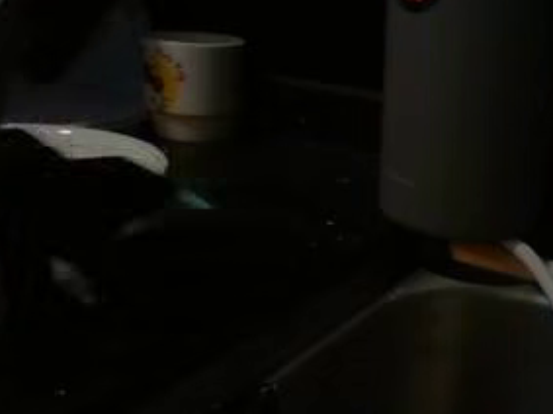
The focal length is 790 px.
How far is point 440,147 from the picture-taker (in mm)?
460

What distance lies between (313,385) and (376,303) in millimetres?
75

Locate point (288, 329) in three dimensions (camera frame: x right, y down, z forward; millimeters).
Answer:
(7, 62, 403)

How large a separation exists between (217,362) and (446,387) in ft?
0.590

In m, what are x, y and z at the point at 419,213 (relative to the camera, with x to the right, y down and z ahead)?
(0.089, 0.004, 0.481)

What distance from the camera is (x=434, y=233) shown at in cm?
48.0

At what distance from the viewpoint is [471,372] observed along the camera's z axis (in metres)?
0.477

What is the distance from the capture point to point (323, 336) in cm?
42.3

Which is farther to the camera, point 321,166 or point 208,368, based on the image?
point 321,166

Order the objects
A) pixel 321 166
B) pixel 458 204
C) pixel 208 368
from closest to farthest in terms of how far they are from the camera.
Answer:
pixel 208 368 → pixel 458 204 → pixel 321 166

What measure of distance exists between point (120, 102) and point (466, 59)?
33.7cm

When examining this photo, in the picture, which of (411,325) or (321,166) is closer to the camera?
(411,325)

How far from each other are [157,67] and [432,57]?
284 mm

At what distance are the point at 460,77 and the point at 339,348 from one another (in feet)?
0.548

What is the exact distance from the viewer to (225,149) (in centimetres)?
65.0

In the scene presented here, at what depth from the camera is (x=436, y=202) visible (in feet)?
1.546

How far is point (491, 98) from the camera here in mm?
442

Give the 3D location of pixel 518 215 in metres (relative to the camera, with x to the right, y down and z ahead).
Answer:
(0.150, 0.004, 0.472)

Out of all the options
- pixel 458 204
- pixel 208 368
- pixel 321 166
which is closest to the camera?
pixel 208 368

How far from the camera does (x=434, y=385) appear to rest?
1.557ft

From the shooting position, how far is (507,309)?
47.1 cm

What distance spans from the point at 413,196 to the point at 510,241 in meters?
0.068
